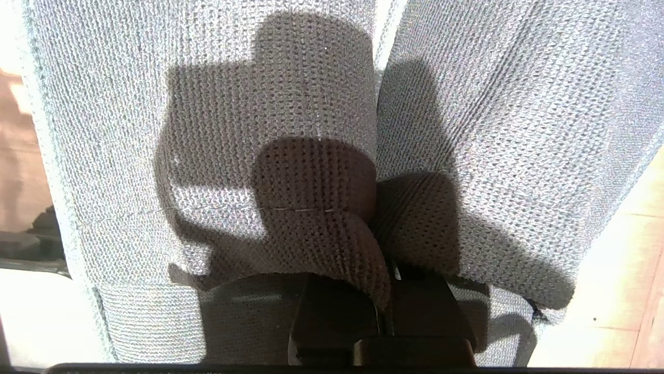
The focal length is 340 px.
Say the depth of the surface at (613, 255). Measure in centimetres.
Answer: 54.1 cm
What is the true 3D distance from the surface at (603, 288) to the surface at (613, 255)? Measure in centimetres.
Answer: 5.7 cm
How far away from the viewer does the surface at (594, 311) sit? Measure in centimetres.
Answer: 55.4 cm
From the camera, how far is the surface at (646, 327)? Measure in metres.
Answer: 0.561 m
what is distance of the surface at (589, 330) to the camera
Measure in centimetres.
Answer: 55.9 cm
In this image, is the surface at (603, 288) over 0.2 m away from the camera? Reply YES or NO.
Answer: YES
